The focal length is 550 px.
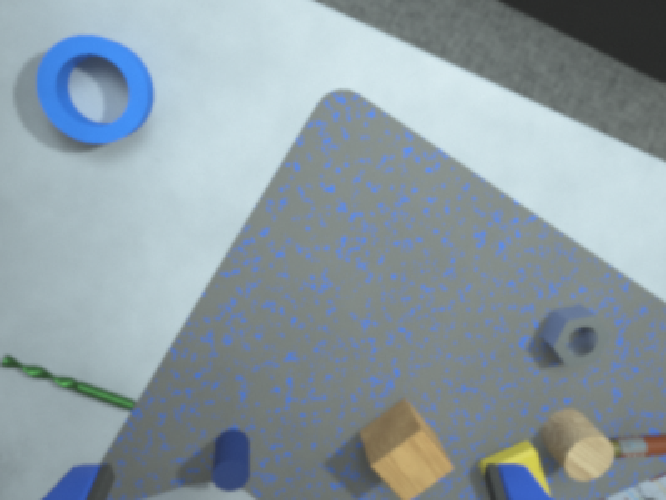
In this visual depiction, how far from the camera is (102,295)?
0.298m

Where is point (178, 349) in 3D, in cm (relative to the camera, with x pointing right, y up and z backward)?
(-8.8, -5.7, -31.3)

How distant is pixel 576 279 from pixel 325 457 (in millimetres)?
194

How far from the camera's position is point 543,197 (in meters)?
0.320

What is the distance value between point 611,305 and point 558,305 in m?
0.037

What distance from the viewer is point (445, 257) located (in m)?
0.321

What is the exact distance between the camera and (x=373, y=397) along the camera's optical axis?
0.341 meters

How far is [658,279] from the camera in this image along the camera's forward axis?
1.140 ft

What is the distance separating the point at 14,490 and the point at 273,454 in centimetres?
15.3

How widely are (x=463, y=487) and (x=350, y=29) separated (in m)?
0.300

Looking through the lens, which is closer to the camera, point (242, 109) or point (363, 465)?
point (242, 109)

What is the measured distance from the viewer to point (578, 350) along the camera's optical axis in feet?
1.119

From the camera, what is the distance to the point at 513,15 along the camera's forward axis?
3.713 ft

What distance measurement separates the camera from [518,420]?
36.3 centimetres

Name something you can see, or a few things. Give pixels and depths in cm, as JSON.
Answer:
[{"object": "nut", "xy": [583, 342], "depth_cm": 34.4}, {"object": "cube", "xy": [405, 450], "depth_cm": 31.3}, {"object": "cylinder", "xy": [232, 460], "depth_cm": 30.6}]

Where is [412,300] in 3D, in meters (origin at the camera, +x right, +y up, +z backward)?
(0.047, -0.030, -0.326)
